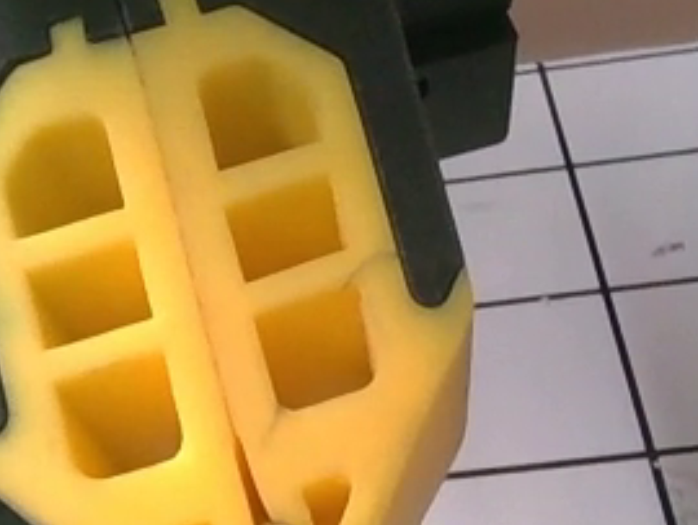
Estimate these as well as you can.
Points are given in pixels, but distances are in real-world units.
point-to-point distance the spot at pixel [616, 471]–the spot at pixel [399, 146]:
13.4 in
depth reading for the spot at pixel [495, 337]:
18.8 in
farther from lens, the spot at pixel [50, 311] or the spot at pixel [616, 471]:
The spot at pixel [616, 471]
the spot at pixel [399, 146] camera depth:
4.0 in
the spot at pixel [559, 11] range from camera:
27.2 in
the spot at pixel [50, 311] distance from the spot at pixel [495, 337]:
15.4 in
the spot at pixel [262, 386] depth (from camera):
3.7 in
